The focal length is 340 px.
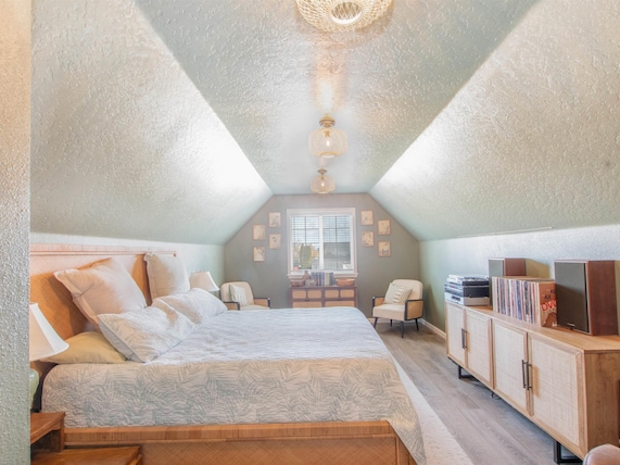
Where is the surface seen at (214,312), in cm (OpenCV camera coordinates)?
(-89, 75, 319)

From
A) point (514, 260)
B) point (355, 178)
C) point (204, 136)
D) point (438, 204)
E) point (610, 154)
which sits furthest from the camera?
point (355, 178)

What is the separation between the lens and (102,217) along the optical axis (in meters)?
2.38

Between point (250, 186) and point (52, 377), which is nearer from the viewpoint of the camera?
point (52, 377)

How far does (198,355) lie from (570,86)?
2327 millimetres

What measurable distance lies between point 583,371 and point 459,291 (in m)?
1.53

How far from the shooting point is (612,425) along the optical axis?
5.56 feet

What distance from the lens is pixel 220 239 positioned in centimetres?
537

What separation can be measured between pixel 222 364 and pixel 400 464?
105 centimetres

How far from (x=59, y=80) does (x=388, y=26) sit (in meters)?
1.35

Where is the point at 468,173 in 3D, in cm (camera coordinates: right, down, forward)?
(131, -49, 272)

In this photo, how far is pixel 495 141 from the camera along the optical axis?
2.13 metres

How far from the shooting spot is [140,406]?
175cm

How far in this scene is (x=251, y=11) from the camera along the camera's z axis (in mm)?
1369

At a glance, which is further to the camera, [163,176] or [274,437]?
[163,176]

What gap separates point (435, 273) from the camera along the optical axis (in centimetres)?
507

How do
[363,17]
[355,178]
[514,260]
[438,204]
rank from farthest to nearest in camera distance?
[355,178] → [438,204] → [514,260] → [363,17]

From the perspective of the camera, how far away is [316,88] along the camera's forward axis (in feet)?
6.70

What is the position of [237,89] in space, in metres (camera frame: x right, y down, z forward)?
(-0.42, -0.84, 1.99)

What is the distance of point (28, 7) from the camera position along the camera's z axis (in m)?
0.87

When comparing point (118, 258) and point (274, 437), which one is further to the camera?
point (118, 258)

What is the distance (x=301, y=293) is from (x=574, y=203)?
151 inches

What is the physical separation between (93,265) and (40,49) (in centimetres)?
155
